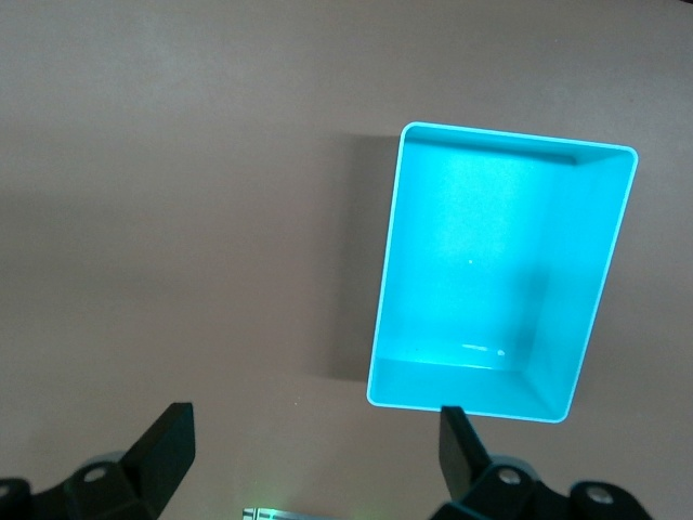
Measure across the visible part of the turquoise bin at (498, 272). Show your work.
Actual size ≈ 25.0 cm
Edge pixels: (384, 260), (602, 289)
Apparent size = √((602 − 384)² + (289 − 260)²) = 220 px
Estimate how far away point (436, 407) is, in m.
0.489
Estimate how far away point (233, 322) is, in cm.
57.9
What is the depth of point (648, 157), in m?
0.516
